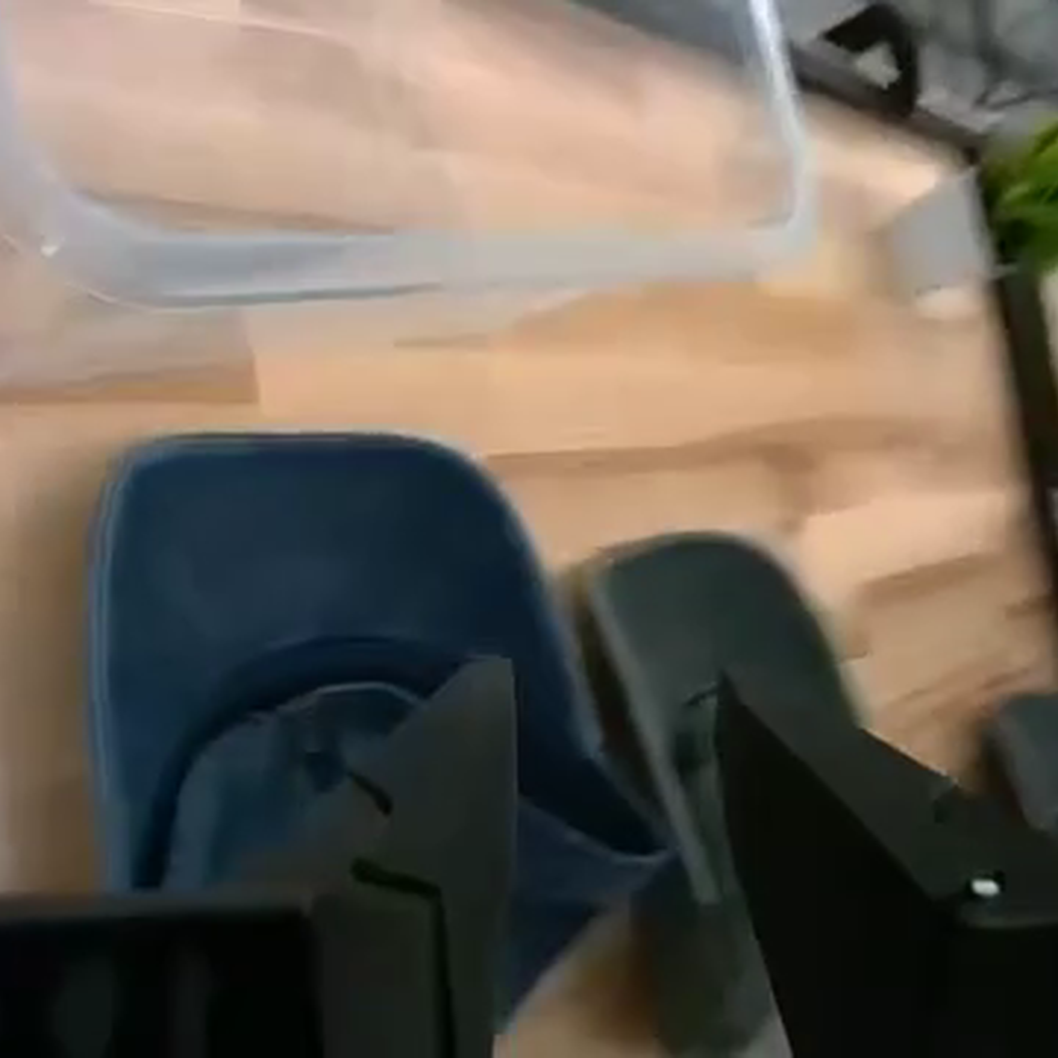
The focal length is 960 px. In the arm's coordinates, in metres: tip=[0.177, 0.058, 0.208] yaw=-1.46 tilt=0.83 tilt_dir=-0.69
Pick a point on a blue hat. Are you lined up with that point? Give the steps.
Blue hat: at (304, 592)
Going straight down, the gripper lands at: (137, 714)
Error right in the image ~ 0.048 m
Error up in the image ~ 0.039 m
Image right, in the arm's axes = (cos(yaw), sin(yaw)) = (cos(-1.46), sin(-1.46)) = (0.111, -0.994)
Image up, in the arm's axes = (-sin(yaw), cos(yaw)) = (0.994, 0.111)
Move = error right * image right + error up * image up = 0.048 * (0.111, -0.994) + 0.039 * (0.994, 0.111) = (0.044, -0.043) m
New position = tip + move = (0.177, 0.058) + (0.044, -0.043) = (0.221, 0.015) m
Distance to move = sqrt(0.044**2 + (-0.043)**2) = 0.062 m
Lined up (within 0.02 m)? 0.062 >= 0.02, so no
